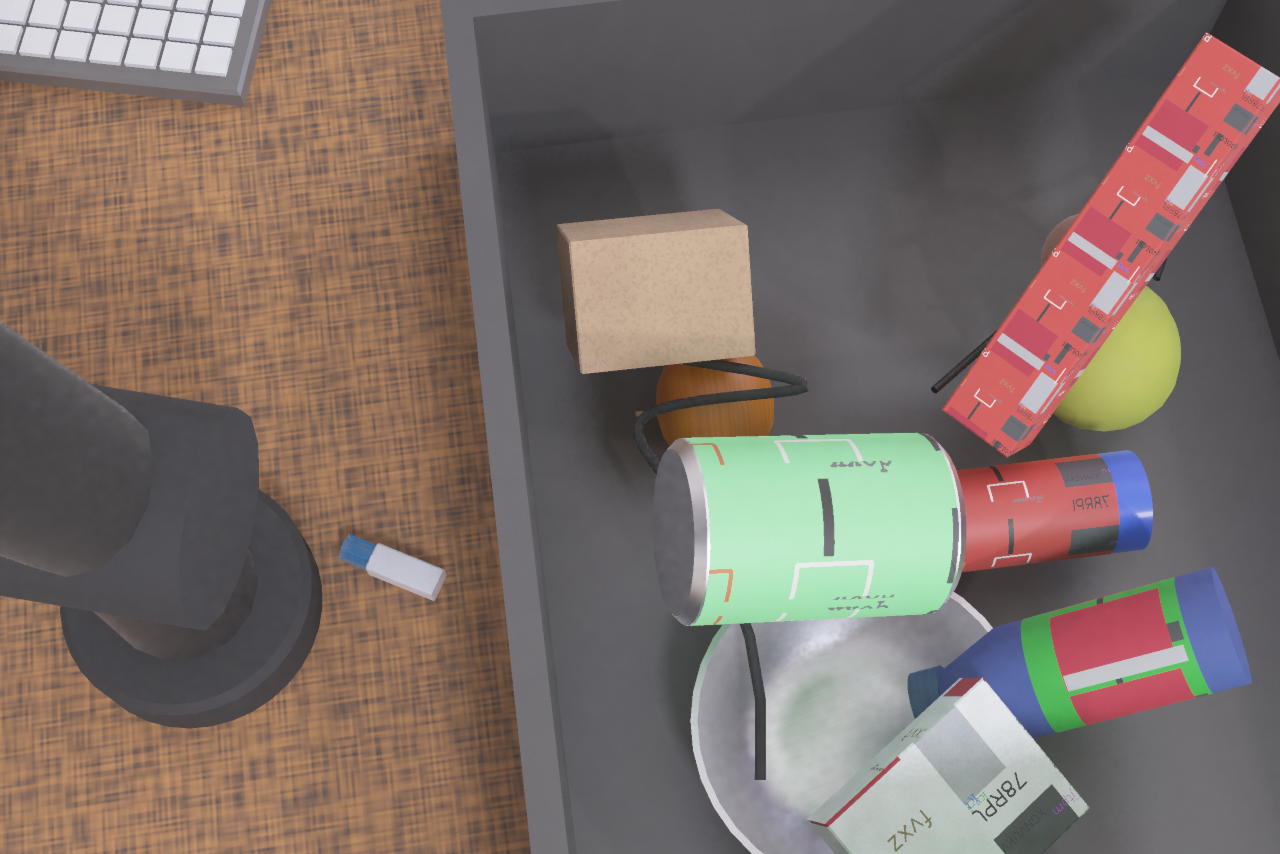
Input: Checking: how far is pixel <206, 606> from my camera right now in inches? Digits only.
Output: 25.0
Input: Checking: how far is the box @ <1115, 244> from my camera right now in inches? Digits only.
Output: 26.6
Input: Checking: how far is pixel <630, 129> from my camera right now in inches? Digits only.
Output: 34.2
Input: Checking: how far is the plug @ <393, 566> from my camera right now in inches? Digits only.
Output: 30.6
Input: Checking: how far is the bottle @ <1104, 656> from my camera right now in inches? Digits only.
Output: 26.2
